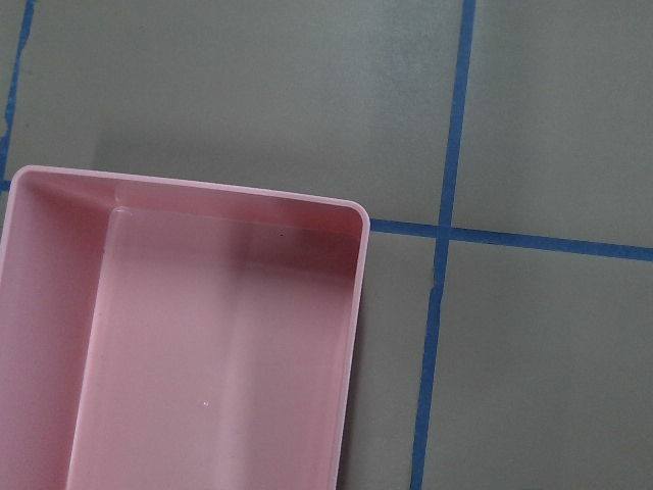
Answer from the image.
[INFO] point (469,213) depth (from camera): 38.3 centimetres
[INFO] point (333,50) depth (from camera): 40.9 centimetres
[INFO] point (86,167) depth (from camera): 42.7 centimetres
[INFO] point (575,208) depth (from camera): 37.3 centimetres
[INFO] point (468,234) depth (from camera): 38.2 centimetres
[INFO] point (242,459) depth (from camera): 38.6 centimetres
